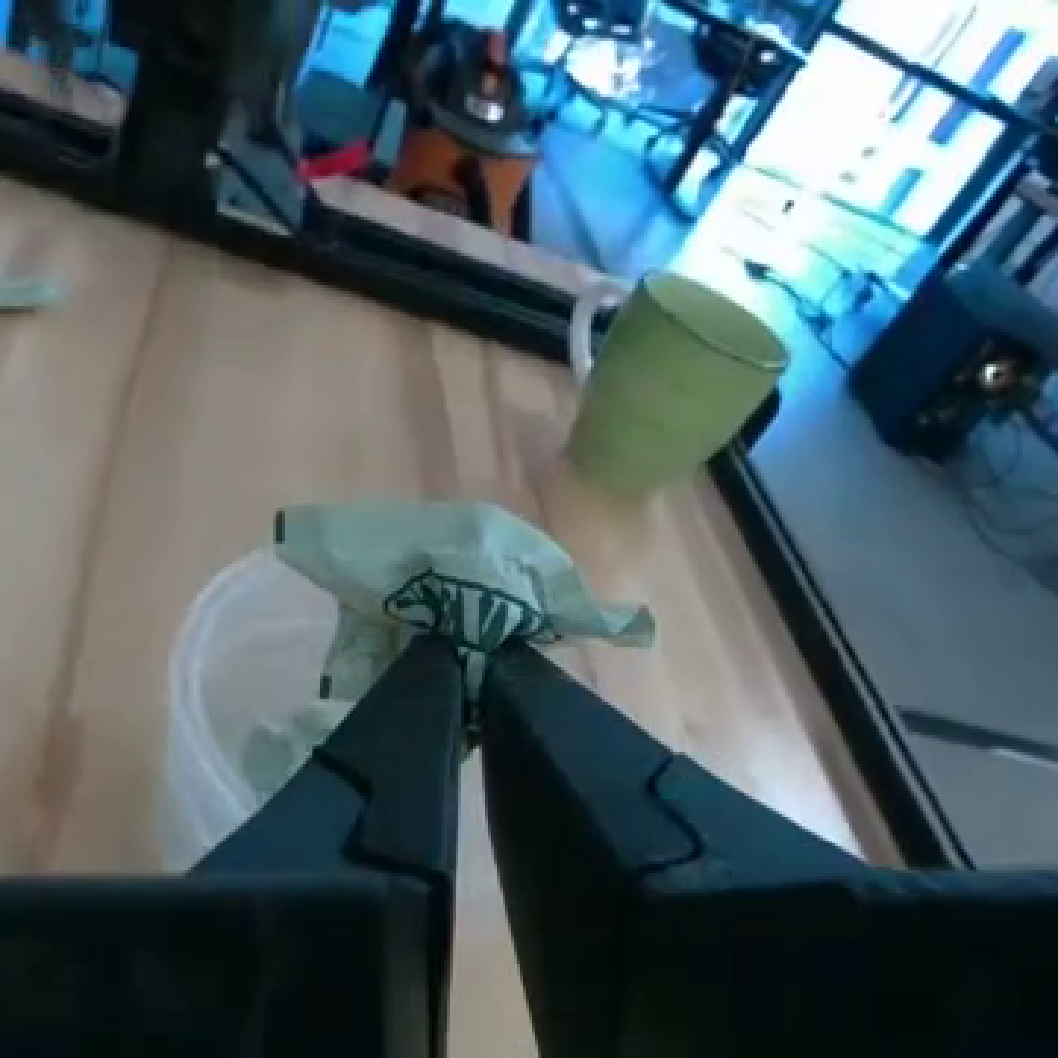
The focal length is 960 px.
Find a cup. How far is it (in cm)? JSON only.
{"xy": [680, 371], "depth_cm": 47.0}
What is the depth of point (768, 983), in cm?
4.5
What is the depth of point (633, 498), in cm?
52.9
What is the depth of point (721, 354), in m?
0.461
